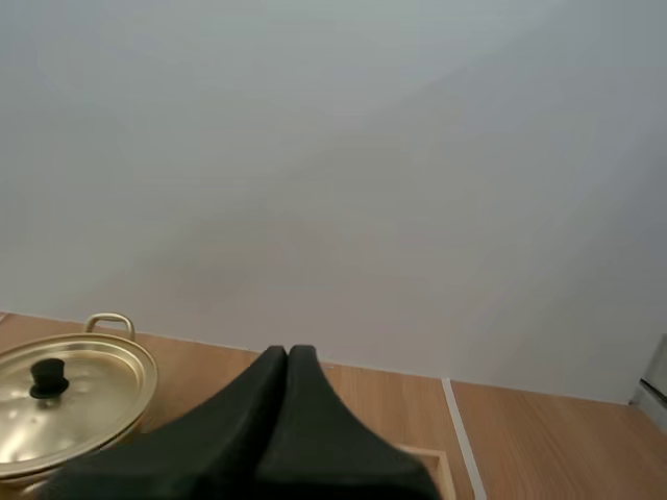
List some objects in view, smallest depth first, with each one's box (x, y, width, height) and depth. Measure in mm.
gold pot with lid: [0, 314, 157, 175]; 337 mm
wooden tray: [398, 445, 58, 55]; 405 mm

